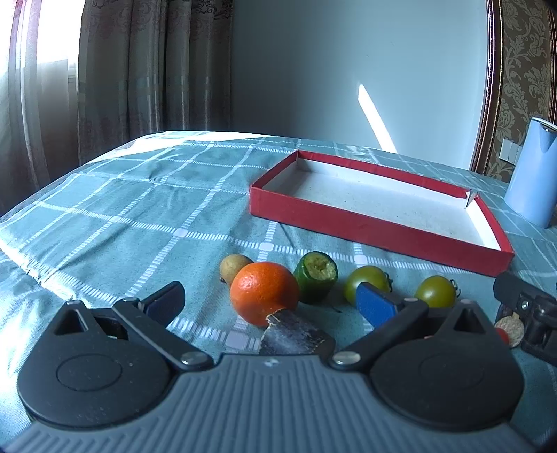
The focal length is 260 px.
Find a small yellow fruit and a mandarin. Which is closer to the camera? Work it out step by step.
Small yellow fruit: at (233, 263), depth ≈ 18.6 cm
Mandarin: at (264, 288), depth ≈ 15.0 cm
Depths: 15.0 < 18.6
Closer to the camera: mandarin
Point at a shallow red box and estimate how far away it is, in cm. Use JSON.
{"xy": [399, 211], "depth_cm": 32.3}
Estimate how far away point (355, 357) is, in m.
0.06
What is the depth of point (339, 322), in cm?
17.2
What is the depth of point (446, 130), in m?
0.90
